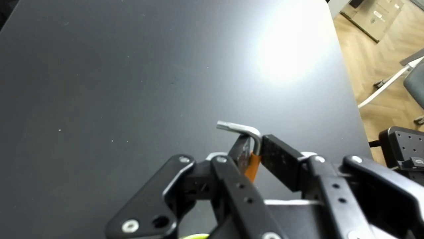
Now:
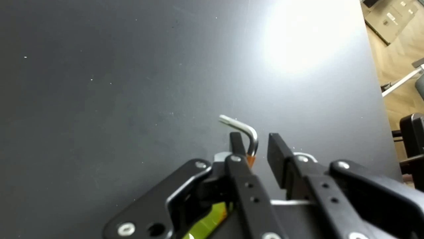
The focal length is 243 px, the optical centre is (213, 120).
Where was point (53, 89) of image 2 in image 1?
[83, 153]
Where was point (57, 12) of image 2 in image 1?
[78, 86]
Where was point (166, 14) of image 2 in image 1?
[165, 71]
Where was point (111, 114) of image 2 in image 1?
[131, 167]
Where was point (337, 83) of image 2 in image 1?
[317, 110]
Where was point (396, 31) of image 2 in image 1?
[383, 27]
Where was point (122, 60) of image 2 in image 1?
[134, 120]
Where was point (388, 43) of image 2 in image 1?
[377, 41]
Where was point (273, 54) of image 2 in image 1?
[259, 92]
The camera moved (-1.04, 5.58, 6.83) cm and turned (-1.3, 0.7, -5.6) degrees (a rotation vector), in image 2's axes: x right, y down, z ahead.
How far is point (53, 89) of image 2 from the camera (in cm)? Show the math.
In image 1: (83, 153)
Lens distortion: small
Corrected for the turn = (83, 153) rotated by (1.3, -0.7, 5.6) degrees = (77, 135)
Shift in y = 135 - 89 = 46 px
Pixels from centre = 135 - 120 = 15 px
Depth = (focal length × move down - pixels from centre × move ahead) / shift = (243 × 5.58 - 15 × 6.83) / 46 = (1355.94 - 102.45) / 46 = 1253.49 / 46 = 27.2 cm
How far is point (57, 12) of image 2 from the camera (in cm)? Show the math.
In image 1: (78, 86)
Lens distortion: small
Corrected for the turn = (78, 86) rotated by (1.3, -0.7, 5.6) degrees = (78, 67)
Shift in y = 67 - 12 = 55 px
Pixels from centre = 67 - 120 = -53 px
Depth = (focal length × move down - pixels from centre × move ahead) / shift = (243 × 5.58 - (-53) × 6.83) / 55 = (1355.94 - (-361.99)) / 55 = 1717.93 / 55 = 31.2 cm
